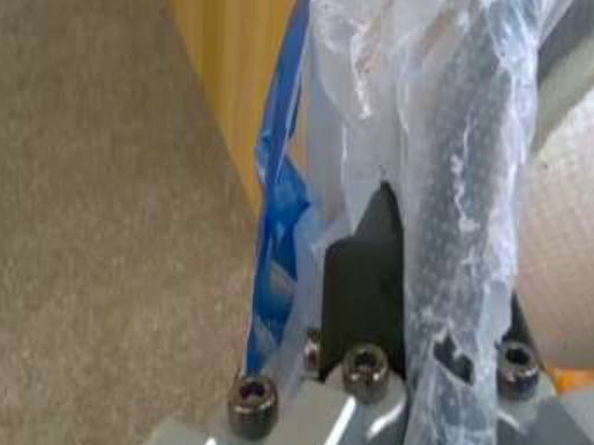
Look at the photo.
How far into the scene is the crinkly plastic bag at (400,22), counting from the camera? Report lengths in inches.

5 inches.

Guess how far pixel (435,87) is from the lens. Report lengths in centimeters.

10 centimeters.

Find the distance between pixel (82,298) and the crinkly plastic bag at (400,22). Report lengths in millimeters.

449 millimeters.

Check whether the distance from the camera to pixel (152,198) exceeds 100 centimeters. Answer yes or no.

No.

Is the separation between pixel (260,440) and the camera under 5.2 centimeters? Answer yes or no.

No.

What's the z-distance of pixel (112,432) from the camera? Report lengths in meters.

0.45 meters.

